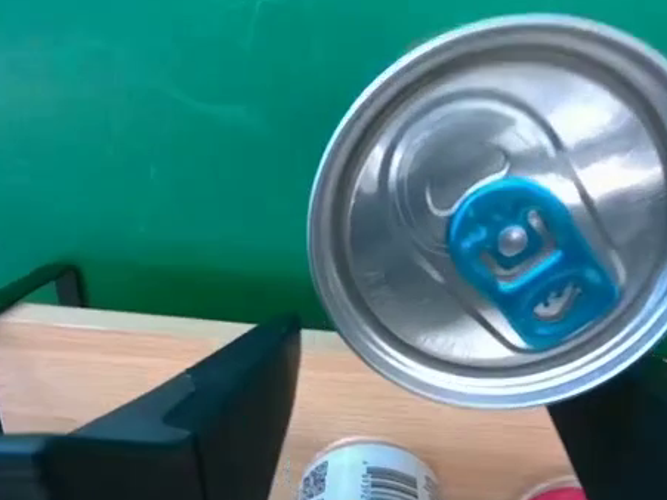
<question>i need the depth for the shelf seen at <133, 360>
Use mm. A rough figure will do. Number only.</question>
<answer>185</answer>
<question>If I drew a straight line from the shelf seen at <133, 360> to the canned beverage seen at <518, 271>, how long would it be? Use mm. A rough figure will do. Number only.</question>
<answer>157</answer>
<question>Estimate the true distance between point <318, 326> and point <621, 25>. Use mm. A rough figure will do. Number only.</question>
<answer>172</answer>
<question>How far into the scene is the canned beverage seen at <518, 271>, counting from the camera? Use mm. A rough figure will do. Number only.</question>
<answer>71</answer>
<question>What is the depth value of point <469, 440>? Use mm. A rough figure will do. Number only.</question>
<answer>186</answer>
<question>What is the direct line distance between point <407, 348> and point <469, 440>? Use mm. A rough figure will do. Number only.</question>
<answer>132</answer>
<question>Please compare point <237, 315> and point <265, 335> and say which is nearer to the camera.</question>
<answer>point <265, 335></answer>
